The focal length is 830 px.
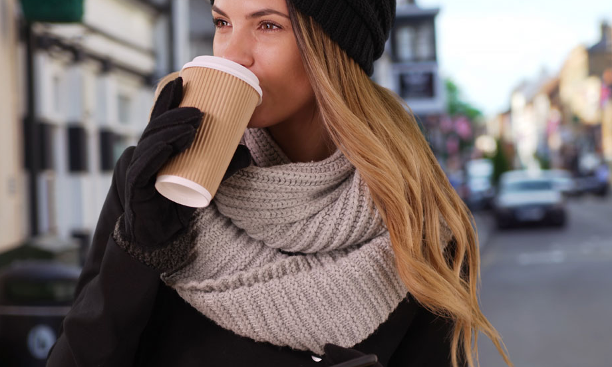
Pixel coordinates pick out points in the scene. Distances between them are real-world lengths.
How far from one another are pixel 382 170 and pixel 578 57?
7438cm

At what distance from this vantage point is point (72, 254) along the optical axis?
4.85 metres

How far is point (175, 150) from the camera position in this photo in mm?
1223

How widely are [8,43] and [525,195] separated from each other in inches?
725

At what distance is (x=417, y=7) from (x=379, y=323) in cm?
1611

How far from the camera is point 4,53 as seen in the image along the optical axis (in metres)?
5.75

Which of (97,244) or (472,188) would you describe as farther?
(472,188)

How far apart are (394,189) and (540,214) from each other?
21.2m

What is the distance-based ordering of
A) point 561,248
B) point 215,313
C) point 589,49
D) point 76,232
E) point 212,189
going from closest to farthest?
point 212,189 → point 215,313 → point 76,232 → point 561,248 → point 589,49

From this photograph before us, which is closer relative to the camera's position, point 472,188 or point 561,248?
point 561,248

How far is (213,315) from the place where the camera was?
1526 millimetres

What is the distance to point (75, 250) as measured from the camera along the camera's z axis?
4.94m

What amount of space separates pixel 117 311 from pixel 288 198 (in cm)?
40

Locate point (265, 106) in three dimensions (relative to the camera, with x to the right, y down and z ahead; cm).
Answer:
(-7, -14, 154)

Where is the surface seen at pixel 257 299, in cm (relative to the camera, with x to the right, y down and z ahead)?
(-9, 21, 153)

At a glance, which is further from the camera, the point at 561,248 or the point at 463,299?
the point at 561,248

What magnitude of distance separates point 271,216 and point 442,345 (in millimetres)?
479

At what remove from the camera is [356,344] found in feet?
5.23

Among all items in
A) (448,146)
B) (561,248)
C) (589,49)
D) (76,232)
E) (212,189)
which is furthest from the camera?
(589,49)

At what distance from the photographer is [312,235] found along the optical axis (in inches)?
62.8

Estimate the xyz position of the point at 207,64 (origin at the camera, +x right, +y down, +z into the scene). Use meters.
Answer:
(-0.16, -0.19, 1.30)

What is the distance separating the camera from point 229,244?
1563 millimetres

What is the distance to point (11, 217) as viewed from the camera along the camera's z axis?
585 cm
